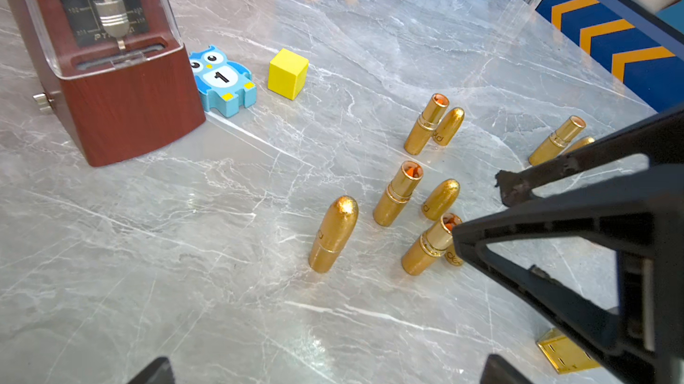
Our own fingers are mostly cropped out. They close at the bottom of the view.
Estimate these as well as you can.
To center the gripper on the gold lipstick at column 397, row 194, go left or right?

right

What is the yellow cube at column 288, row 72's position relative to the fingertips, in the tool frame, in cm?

left by 3.9 centimetres, up by 4.9 centimetres, forward by 25.3 centimetres

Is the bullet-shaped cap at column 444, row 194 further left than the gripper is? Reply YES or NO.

NO

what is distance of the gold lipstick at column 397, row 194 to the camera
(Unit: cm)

about 23.1 centimetres

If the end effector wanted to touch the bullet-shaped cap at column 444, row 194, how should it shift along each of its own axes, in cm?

right by 9.3 centimetres, down by 2.9 centimetres, forward by 16.6 centimetres

